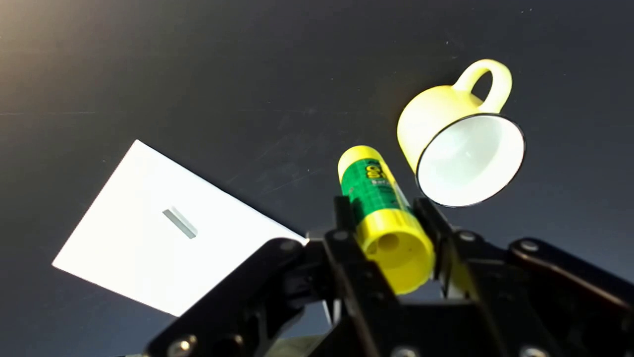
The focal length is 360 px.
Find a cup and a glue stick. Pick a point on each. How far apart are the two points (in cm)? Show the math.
Cup: at (463, 145), depth ≈ 38.5 cm
Glue stick: at (393, 239), depth ≈ 16.1 cm
Offset in the image plane ≈ 13.6 cm
Depth offset = 38.5 - 16.1 = 22.4 cm
Straight-line distance = sqrt(offset in the image plane^2 + depth offset^2) = sqrt(13.6^2 + 22.4^2) = 26.2 cm
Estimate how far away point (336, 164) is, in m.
0.409
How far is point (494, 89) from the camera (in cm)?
29.9
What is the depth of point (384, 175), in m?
0.188
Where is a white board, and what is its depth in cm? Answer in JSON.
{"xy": [135, 253], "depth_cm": 44.7}
